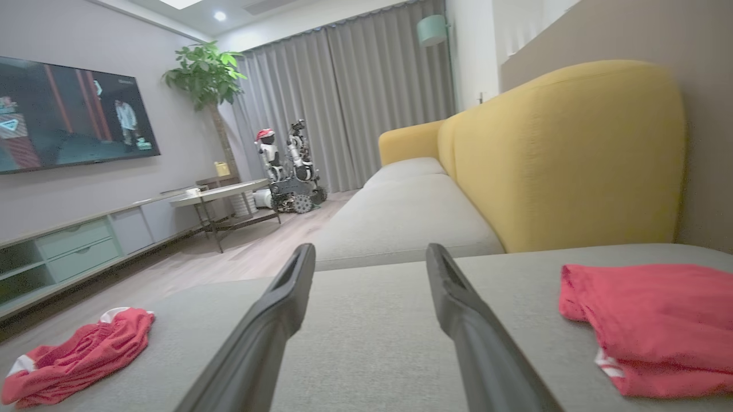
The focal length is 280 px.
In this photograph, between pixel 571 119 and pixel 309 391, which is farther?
pixel 571 119

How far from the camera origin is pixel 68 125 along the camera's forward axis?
1909 mm

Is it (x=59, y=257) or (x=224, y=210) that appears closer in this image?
(x=59, y=257)

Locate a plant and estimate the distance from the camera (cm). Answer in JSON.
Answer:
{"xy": [206, 71], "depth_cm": 293.4}

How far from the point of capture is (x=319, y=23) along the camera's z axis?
3382 mm

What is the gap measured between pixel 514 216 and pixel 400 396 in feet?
1.720

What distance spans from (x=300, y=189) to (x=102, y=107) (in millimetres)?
1788

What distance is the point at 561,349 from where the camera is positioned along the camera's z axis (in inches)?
10.63

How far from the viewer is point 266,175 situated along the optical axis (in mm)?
4082

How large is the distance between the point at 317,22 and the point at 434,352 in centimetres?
411.9

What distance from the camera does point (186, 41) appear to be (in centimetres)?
313.8

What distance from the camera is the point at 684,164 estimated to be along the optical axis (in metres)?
0.506

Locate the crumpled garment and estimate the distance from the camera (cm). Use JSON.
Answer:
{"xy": [81, 352], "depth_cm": 37.9}

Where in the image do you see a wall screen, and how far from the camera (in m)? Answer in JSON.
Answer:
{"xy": [69, 115], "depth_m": 1.916}

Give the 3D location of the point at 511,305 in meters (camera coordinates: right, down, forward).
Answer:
(0.177, 0.094, 0.345)

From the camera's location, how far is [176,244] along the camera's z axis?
2.770m

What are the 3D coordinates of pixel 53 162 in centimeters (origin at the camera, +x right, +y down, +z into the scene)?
(-212.2, -45.0, 180.2)

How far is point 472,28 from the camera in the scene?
2.073 m

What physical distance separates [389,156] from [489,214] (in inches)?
89.08

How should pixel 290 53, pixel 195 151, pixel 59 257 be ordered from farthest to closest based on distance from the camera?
1. pixel 290 53
2. pixel 195 151
3. pixel 59 257
